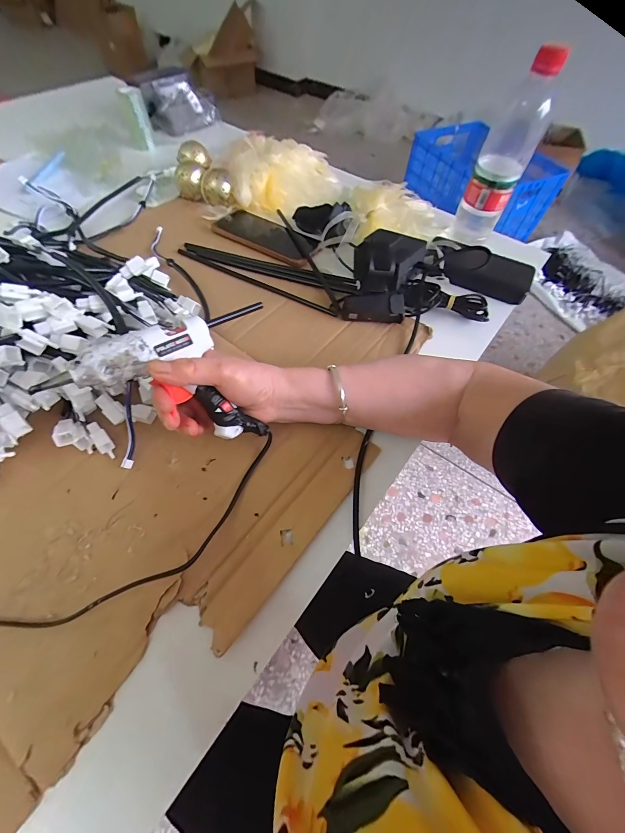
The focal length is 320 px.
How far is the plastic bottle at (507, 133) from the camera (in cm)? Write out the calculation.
Edge pixels: (563, 45), (461, 243)
True size ≈ 30.2 cm
Size in the image = sqrt((563 - 461)^2 + (243 - 45)^2) = 223 px
Distance from the camera = focal length * true size / size in the image = 320 * 30.2 / 223 = 43.3 cm
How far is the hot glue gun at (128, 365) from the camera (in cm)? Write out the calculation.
Edge pixels: (51, 380), (267, 434)
True size ≈ 18.9 cm
Size in the image = sqrt((267 - 51)^2 + (434 - 380)^2) = 223 px
Distance from the camera = focal length * true size / size in the image = 320 * 18.9 / 223 = 27.1 cm
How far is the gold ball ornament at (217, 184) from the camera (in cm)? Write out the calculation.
Edge pixels: (217, 167), (217, 206)
True size ≈ 6.7 cm
Size in the image = 206 - 167 = 39 px
Distance from the camera = focal length * true size / size in the image = 320 * 6.7 / 39 = 55.0 cm
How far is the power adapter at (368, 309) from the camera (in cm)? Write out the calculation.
Edge pixels: (341, 305), (404, 308)
True size ≈ 8.1 cm
Size in the image = sqrt((404 - 341)^2 + (308 - 305)^2) = 63 px
Distance from the camera = focal length * true size / size in the image = 320 * 8.1 / 63 = 41.1 cm
